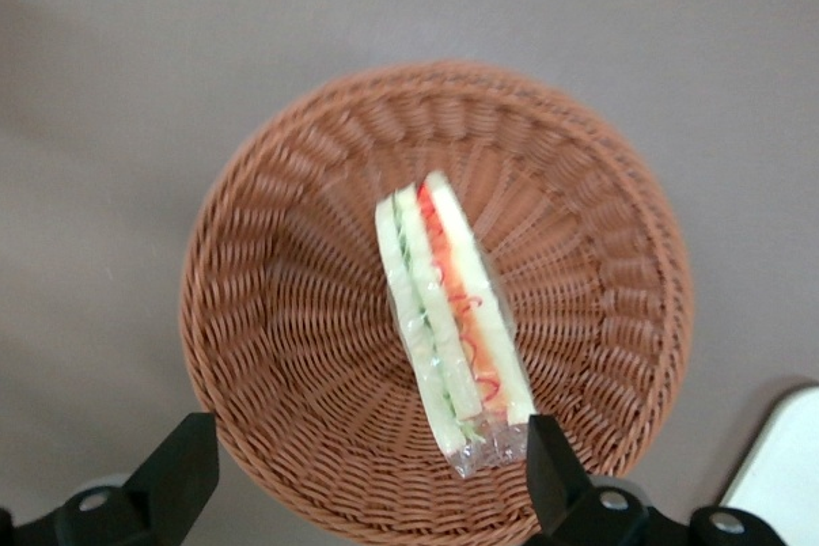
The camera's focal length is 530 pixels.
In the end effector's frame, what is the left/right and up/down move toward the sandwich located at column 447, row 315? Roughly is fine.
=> Right 0.03 m and up 0.01 m.
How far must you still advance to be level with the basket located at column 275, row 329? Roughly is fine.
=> 0.19 m.
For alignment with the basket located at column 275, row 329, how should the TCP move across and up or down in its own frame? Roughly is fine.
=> Left 0.08 m and down 0.03 m.
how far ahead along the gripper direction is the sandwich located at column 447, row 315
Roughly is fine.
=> 0.09 m.
